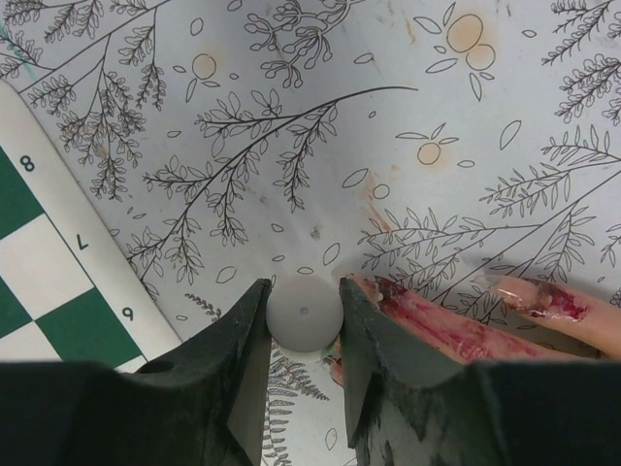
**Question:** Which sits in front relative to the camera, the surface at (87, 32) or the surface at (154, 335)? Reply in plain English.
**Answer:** Between the surface at (154, 335) and the surface at (87, 32), the nearer to the camera turns out to be the surface at (87, 32).

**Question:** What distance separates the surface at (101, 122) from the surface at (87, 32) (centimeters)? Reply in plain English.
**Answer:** As the crow flies, the surface at (101, 122) to the surface at (87, 32) is 3.3 centimetres.

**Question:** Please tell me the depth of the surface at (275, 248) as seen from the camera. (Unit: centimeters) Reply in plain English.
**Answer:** From the lens, the surface at (275, 248) is about 17.1 centimetres away.

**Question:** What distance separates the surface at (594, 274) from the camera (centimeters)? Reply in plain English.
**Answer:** The surface at (594, 274) is at a depth of 16.4 centimetres.

